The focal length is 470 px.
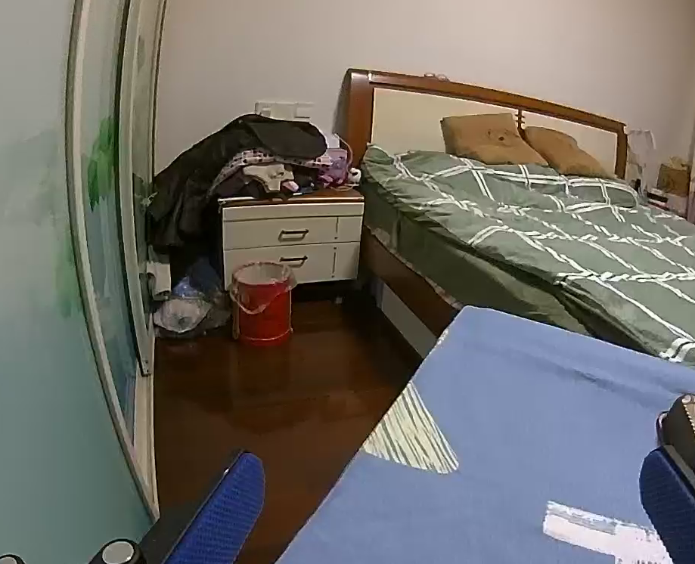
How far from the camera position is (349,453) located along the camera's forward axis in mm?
1264

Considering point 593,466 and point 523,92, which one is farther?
point 523,92

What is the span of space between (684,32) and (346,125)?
104.52 inches

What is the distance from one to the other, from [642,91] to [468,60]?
4.601ft

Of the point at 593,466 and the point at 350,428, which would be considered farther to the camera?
the point at 350,428

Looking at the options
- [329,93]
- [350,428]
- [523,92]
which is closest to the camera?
[350,428]

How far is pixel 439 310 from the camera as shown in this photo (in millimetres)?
1428

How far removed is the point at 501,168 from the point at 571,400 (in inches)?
72.52

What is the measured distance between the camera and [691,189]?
2.629 m

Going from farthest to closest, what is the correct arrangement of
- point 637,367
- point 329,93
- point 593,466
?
1. point 329,93
2. point 637,367
3. point 593,466

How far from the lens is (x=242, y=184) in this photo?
68.08 inches

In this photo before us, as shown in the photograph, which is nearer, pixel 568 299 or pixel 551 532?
pixel 551 532

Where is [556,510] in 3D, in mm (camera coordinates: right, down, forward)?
(113, 128, 219)

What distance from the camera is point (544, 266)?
1089 mm

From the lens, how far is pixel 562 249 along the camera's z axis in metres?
1.266

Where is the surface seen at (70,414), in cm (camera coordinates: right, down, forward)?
(-38.4, 16.1, 53.2)

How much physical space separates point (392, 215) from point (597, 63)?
1.860 m

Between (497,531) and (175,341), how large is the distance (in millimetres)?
1736

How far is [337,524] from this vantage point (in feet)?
0.697

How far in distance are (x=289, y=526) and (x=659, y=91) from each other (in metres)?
3.387

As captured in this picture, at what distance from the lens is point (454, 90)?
2181mm

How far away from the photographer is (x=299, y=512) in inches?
41.71

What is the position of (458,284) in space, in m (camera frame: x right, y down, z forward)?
(0.322, 0.006, 1.331)
